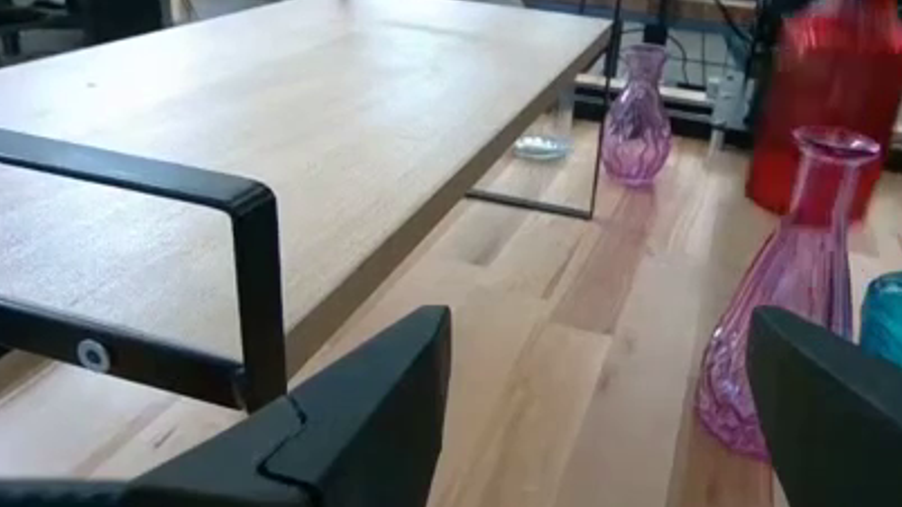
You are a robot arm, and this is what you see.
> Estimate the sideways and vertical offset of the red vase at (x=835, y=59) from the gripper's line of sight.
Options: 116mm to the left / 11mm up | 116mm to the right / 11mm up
116mm to the right / 11mm up
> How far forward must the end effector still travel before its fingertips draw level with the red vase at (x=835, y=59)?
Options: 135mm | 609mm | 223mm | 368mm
223mm
